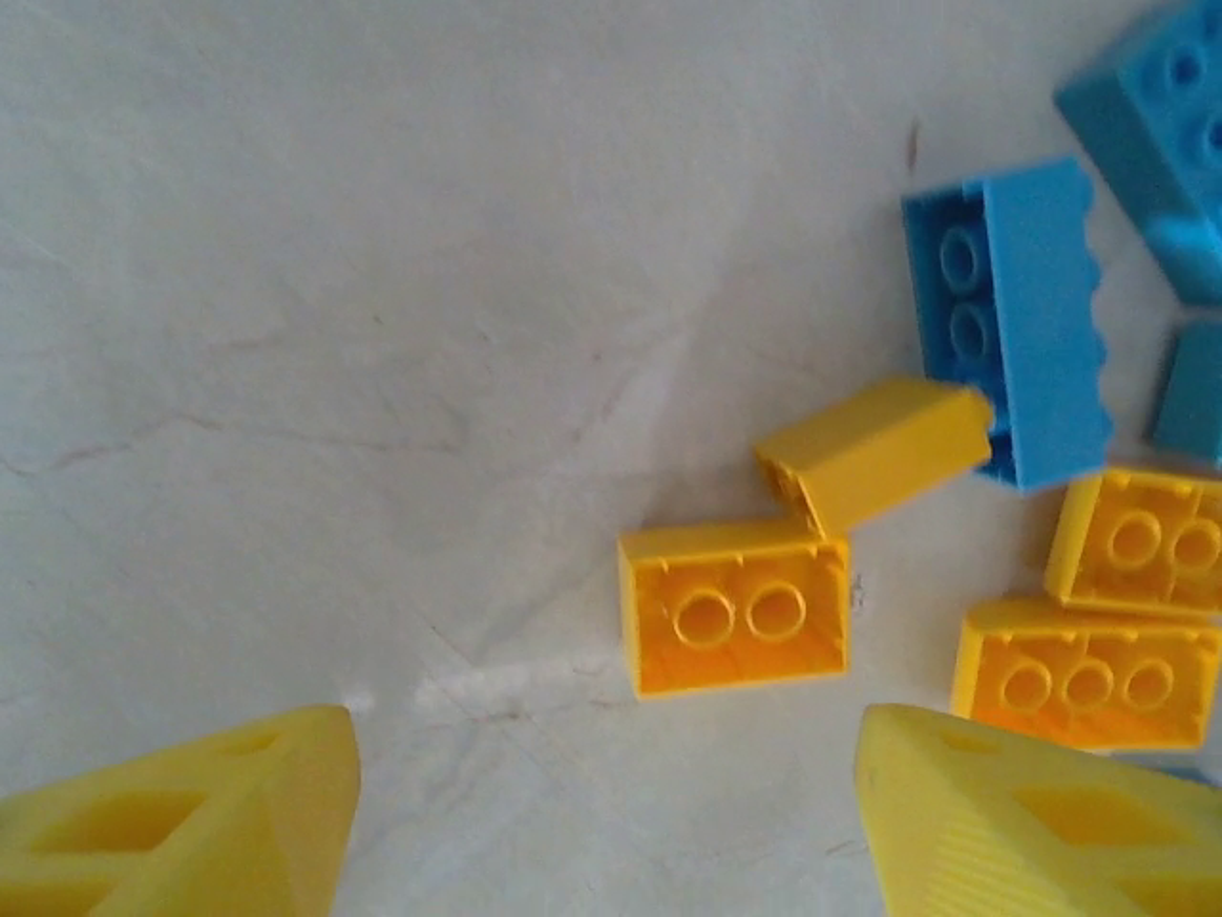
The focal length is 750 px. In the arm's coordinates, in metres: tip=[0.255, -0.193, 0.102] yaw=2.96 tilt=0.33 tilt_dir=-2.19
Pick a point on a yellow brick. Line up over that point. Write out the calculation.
Yellow brick: pixel (736, 606)
Spot straight below the gripper: (552, 554)
Gap right in the picture ≈ 0.038 m
Gap up in the picture ≈ -0.007 m
Picture right, in the arm's axes = (cos(yaw), sin(yaw)) = (cos(2.96), sin(2.96)) = (-0.984, 0.181)
Picture up, in the arm's axes = (-sin(yaw), cos(yaw)) = (-0.181, -0.984)
Move = gap right * picture right + gap up * picture up = 0.038 * (-0.984, 0.181) + (-0.007) * (-0.181, -0.984) = (-0.036, 0.014) m
Target = tip + move = (0.255, -0.193) + (-0.036, 0.014) = (0.219, -0.179) m
Length of the move = sqrt((-0.036)^2 + 0.014^2) = 0.039 m
Lined up already (within 0.02 m)? 0.039 >= 0.02, so no
